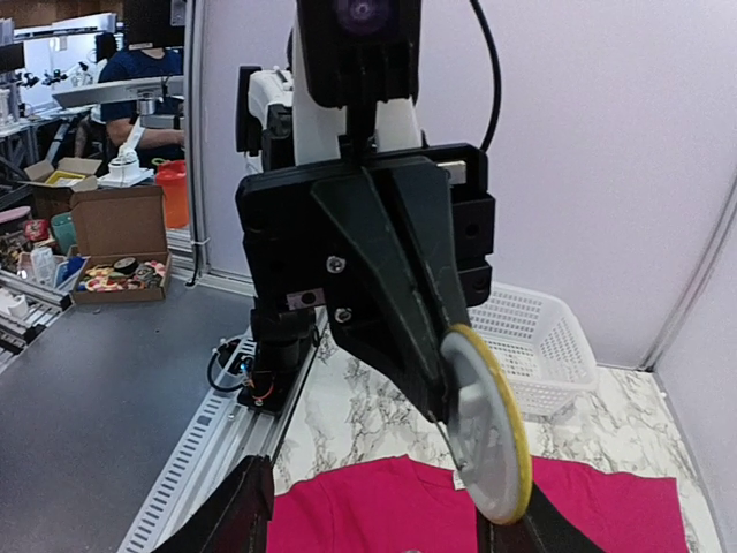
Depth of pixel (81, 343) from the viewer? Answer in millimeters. Approx. 567 millimeters
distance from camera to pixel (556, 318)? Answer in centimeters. Approx. 69.2 centimeters
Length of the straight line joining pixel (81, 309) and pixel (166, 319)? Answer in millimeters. Approx. 190 millimeters
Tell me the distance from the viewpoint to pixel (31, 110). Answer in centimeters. Approx. 233.7 centimeters
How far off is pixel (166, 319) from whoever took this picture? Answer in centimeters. Approx. 66.1 centimeters
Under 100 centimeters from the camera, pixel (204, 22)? Yep
